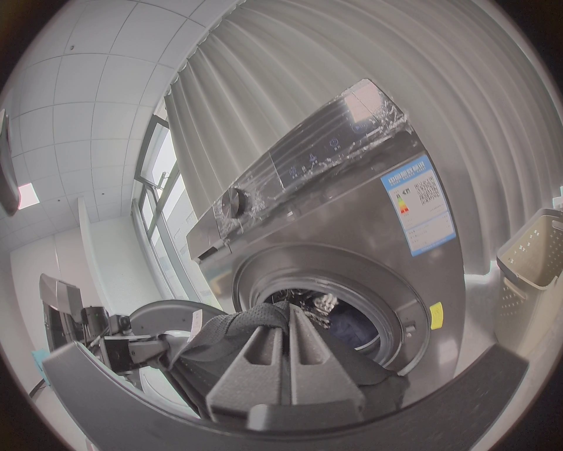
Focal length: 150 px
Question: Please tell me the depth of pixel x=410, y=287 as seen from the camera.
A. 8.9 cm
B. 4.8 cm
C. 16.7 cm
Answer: C.

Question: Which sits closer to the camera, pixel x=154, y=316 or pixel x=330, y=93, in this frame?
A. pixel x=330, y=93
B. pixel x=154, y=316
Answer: B.

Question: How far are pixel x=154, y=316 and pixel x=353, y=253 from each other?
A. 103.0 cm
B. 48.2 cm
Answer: B.

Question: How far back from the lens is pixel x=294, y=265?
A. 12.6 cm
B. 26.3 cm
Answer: B.

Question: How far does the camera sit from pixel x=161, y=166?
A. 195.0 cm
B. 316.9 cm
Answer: A.

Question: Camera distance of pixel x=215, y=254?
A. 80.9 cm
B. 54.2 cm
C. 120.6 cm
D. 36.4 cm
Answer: D.

